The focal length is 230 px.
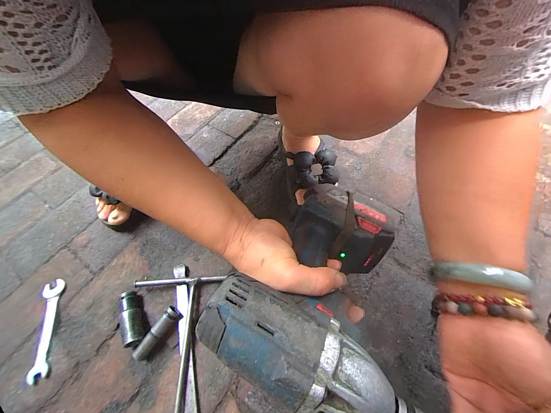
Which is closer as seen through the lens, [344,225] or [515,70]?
[515,70]

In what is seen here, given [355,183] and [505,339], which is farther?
[355,183]

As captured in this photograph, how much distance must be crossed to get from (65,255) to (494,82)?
2.199 feet

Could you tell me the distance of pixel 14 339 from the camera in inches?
14.91

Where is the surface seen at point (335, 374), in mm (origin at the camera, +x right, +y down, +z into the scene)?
(35, 99, 137)

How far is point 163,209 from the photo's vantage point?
20.0cm

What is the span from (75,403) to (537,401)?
0.516 m

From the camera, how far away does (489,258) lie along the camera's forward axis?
0.615 feet

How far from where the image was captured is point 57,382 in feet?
1.142

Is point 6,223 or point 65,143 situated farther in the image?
point 6,223

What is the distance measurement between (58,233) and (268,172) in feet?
1.472

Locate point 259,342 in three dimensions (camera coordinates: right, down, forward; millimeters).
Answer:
(-10, 84, 144)

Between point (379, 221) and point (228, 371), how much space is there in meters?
0.300

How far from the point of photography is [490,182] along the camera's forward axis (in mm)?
199

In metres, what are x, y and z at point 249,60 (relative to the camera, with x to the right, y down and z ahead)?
(-0.030, -0.168, 0.267)

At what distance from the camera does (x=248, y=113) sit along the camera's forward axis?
621 millimetres

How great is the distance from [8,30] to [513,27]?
0.312 metres

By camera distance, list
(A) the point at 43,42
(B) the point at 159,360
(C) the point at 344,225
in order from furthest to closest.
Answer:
1. (B) the point at 159,360
2. (C) the point at 344,225
3. (A) the point at 43,42

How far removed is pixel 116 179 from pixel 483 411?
360 millimetres

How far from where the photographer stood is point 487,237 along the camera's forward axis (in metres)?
0.192

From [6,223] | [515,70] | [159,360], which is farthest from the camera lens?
[6,223]

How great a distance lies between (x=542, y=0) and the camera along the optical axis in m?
0.140

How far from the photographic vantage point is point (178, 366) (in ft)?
1.124
